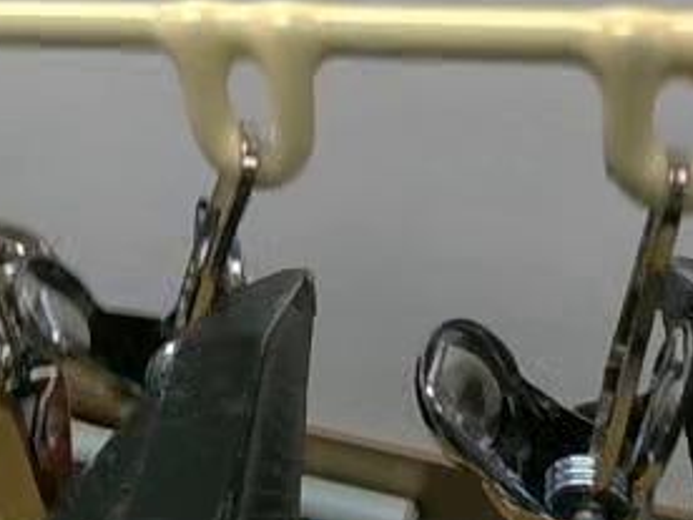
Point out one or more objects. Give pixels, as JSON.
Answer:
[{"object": "empty clip", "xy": [591, 460]}]

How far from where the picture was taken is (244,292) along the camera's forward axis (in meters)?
0.094

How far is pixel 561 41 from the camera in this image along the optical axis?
0.098 m

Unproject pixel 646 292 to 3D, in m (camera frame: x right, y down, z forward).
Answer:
(0.031, 0.003, 0.100)

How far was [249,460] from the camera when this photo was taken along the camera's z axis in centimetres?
7.1

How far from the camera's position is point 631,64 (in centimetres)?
9.4

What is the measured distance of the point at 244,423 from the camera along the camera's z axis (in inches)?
2.89

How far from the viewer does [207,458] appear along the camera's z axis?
7.0cm

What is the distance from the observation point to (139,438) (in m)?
0.073

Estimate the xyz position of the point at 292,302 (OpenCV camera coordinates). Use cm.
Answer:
(-0.5, 0.4, 9.3)

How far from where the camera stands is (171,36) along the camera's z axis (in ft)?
0.353
